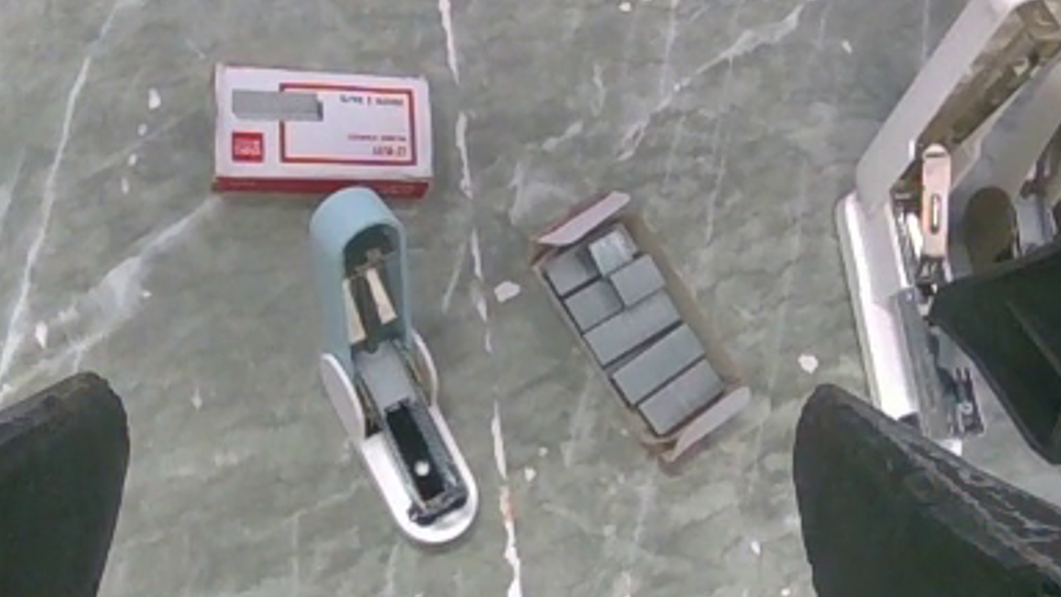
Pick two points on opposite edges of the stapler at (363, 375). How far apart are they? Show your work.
Actual size ~ 3.2 cm
Opposite edges: (325, 386), (429, 357)
Size in pixels = sqrt((429 - 325)**2 + (386 - 357)**2) = 108 px
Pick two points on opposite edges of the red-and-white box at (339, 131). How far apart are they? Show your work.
Actual size ~ 6.8 cm
Opposite edges: (214, 126), (432, 136)
Size in pixels = sqrt((432 - 214)**2 + (136 - 126)**2) = 218 px
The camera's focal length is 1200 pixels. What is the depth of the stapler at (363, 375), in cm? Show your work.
Distance from the camera = focal length * actual size / size in pixels = 1200 * 3.2 / 108 = 35.6 cm
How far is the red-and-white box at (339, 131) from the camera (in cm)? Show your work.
Distance from the camera = focal length * actual size / size in pixels = 1200 * 6.8 / 218 = 37.4 cm
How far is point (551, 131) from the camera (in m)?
0.419
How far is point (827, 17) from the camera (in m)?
0.470
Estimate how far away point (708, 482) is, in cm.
39.8
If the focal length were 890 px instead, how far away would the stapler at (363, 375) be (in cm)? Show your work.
Distance from the camera = focal length * actual size / size in pixels = 890 * 3.2 / 108 = 26.4 cm
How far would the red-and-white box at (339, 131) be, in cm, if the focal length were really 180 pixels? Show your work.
Distance from the camera = focal length * actual size / size in pixels = 180 * 6.8 / 218 = 5.6 cm
